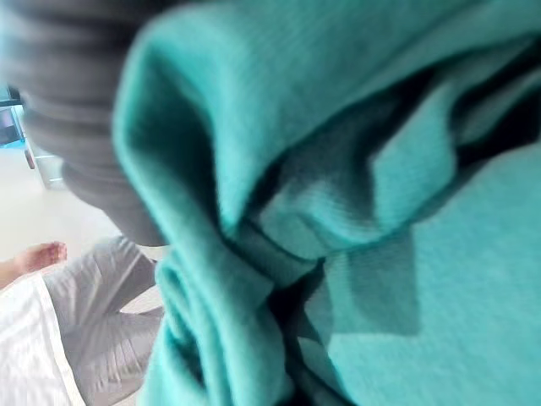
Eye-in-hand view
how much farther is the spot at pixel (108, 75) compared to the spot at pixel (324, 165)
(Unit: metres) Roughly is fine. Return JSON. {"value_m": 0.02}
how much farther is the spot at pixel (56, 358) compared to the spot at pixel (106, 84)
(Unit: metres) Roughly is fine. Return JSON. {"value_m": 0.51}
how much farther is the spot at pixel (60, 353) compared to the spot at pixel (60, 70)
(Unit: metres) Roughly is fine. Return JSON. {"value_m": 0.52}
